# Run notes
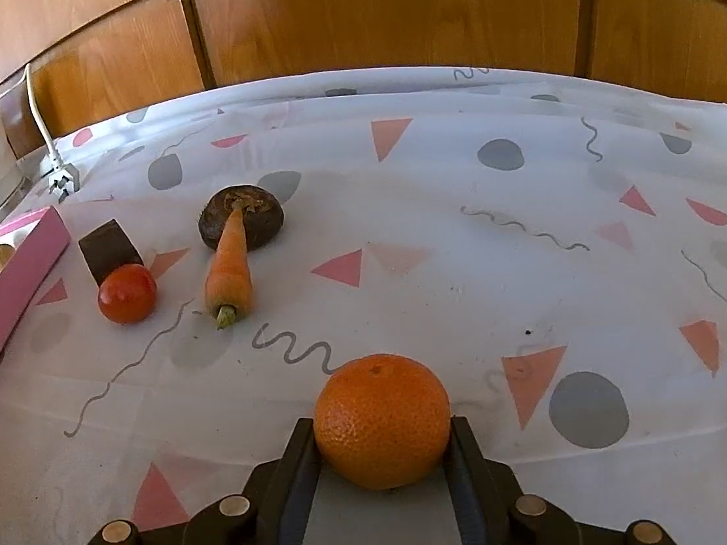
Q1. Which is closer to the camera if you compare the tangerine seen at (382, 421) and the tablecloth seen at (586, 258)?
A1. tangerine

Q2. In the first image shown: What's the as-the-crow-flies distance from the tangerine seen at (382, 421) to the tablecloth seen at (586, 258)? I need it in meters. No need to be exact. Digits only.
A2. 0.14

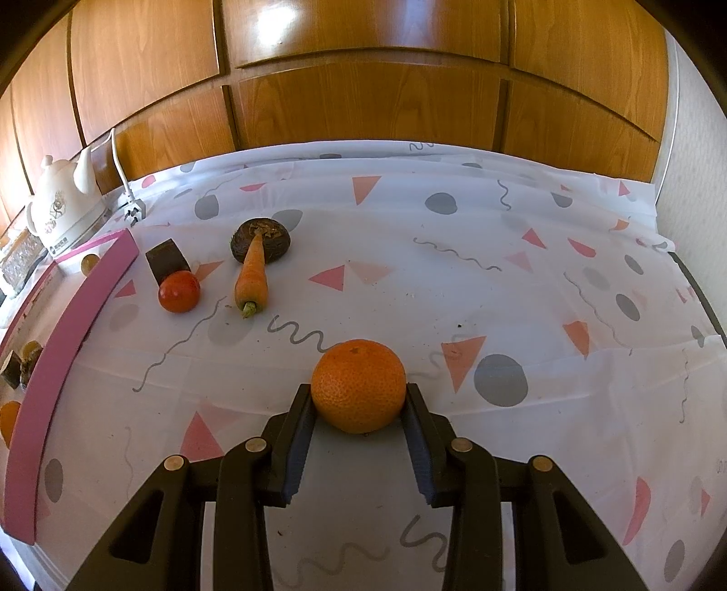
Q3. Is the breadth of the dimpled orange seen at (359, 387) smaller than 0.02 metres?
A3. No.

